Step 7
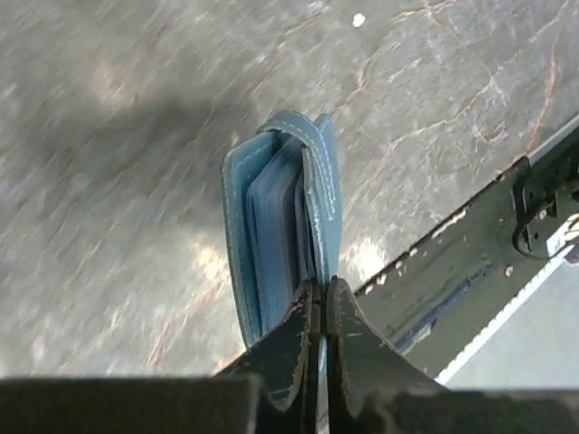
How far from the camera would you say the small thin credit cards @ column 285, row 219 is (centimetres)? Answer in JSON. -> {"result_cm": 14.7}
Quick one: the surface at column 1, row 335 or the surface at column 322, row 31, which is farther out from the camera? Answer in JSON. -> {"result": "surface at column 322, row 31"}
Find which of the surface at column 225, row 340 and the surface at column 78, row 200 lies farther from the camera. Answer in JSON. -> {"result": "surface at column 225, row 340"}
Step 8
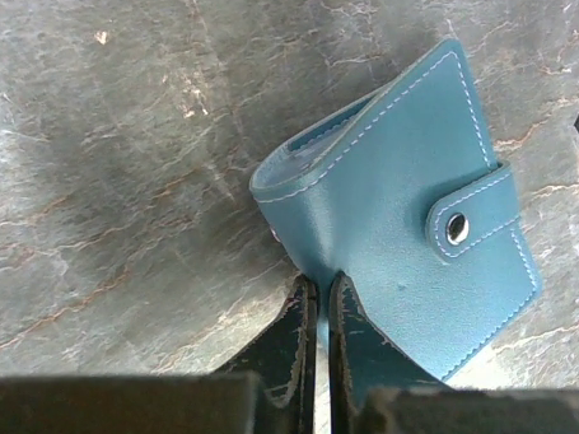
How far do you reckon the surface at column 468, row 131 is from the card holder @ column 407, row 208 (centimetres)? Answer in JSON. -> {"result_cm": 3.0}
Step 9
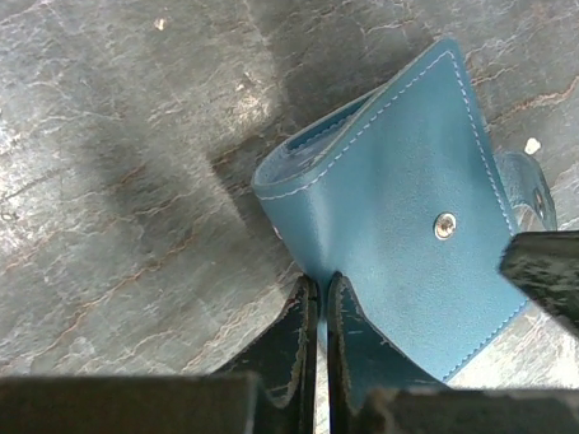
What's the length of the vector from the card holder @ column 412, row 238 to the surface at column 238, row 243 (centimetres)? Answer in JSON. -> {"result_cm": 5.3}
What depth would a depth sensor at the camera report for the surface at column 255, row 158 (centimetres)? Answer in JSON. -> {"result_cm": 15.0}
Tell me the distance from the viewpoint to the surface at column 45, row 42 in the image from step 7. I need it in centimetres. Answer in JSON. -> {"result_cm": 19.7}
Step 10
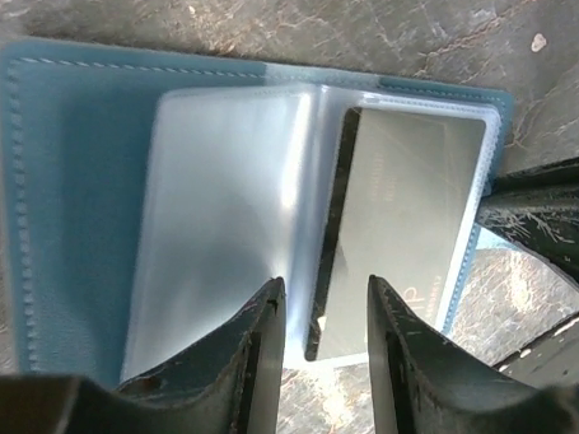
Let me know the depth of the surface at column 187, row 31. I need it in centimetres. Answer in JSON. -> {"result_cm": 12.7}
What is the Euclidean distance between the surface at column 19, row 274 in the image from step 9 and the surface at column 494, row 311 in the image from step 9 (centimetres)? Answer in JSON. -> {"result_cm": 14.7}
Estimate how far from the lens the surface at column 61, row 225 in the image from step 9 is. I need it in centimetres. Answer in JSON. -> {"result_cm": 13.8}
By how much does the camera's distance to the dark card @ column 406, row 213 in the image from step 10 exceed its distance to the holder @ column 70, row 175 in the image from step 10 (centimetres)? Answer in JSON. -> {"result_cm": 3.7}
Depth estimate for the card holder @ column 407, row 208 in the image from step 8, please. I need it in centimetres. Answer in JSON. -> {"result_cm": 14.3}
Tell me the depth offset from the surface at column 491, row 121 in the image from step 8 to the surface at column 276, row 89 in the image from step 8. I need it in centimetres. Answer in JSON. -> {"result_cm": -3.5}
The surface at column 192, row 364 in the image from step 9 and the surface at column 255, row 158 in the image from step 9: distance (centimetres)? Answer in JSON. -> {"result_cm": 6.8}
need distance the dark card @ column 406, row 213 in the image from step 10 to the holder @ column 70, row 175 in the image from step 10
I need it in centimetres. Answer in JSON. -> {"result_cm": 10.1}
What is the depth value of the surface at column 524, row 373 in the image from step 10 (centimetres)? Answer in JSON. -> {"result_cm": 25.3}
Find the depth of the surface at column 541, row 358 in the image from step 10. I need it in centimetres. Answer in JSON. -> {"result_cm": 25.4}
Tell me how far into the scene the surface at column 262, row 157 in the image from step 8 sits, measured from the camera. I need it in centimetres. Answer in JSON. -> {"result_cm": 14.2}
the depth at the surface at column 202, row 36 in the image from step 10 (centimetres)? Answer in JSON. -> {"result_cm": 12.9}
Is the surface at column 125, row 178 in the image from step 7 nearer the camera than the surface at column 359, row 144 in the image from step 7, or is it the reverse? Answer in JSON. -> {"result": "surface at column 125, row 178 in the image from step 7"}
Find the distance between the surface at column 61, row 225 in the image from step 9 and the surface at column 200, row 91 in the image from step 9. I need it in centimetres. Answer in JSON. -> {"result_cm": 5.2}
